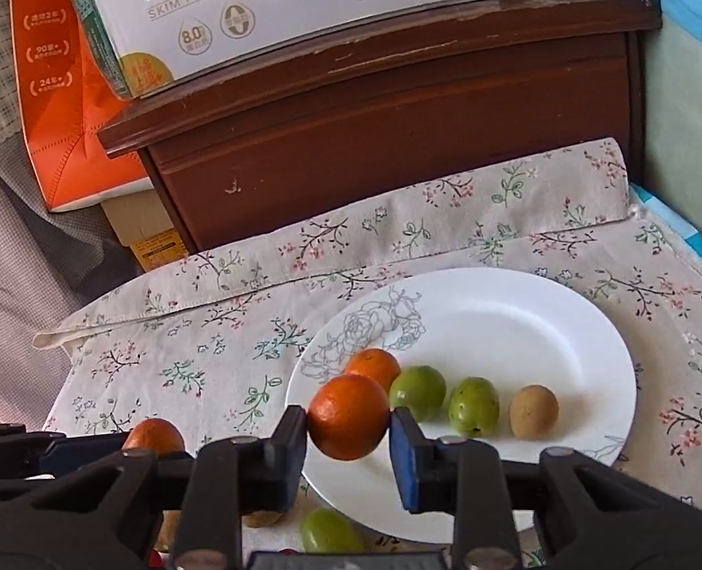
distance from camera to the white plate @ x=537, y=321? Roughly is fine.
About 30 cm
distance from camera to the green fruit @ x=330, y=530? Roughly is fine.
About 21 cm
distance from camera to the spot at x=449, y=256? Roughly is fine.
About 39 cm
distance from camera to the spot at x=587, y=254? Roughly is fine.
About 35 cm
distance from camera to the spot at x=604, y=504? Roughly is fine.
About 7 cm
